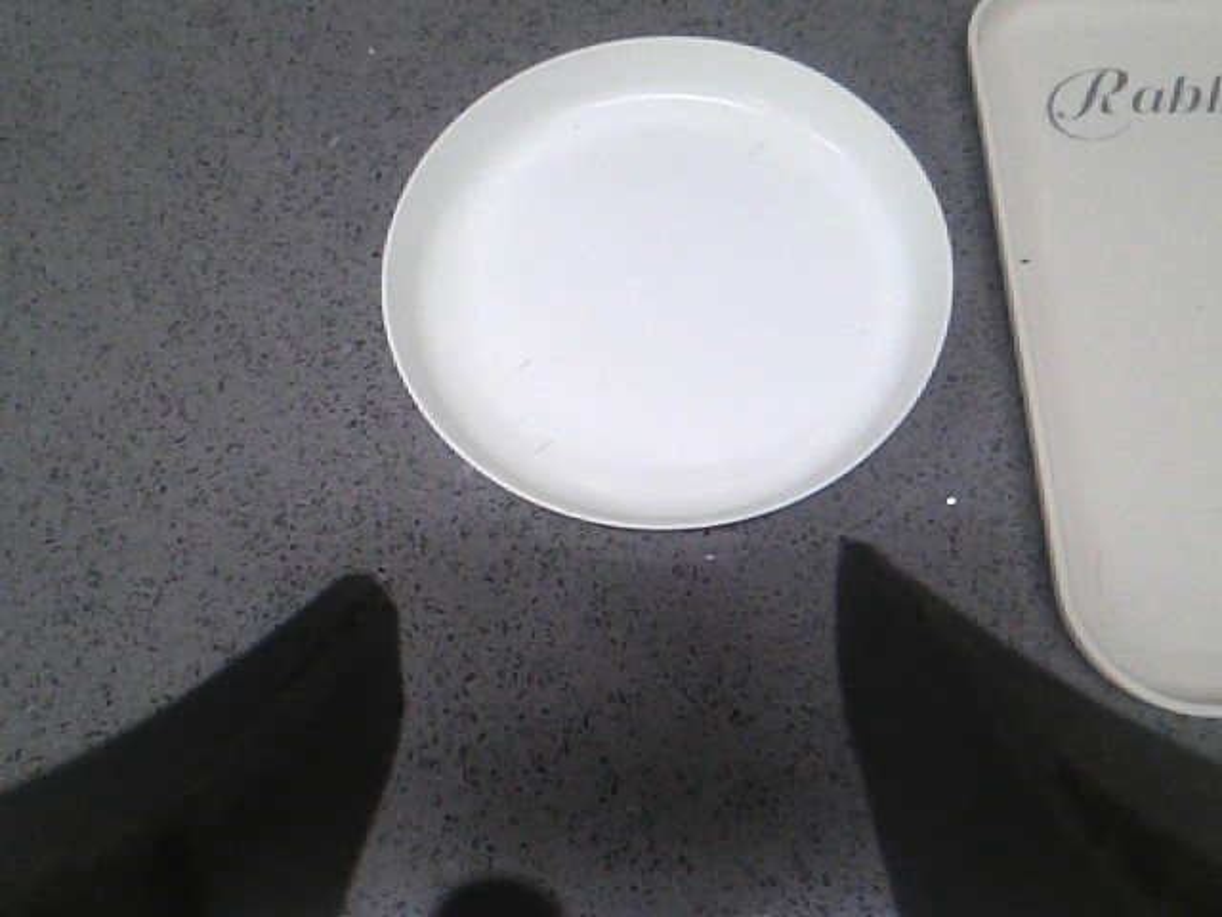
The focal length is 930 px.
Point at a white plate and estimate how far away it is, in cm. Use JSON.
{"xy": [669, 262], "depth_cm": 33.0}
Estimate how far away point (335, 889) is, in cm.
9.5
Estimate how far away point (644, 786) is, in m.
0.26
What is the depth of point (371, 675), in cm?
10.3
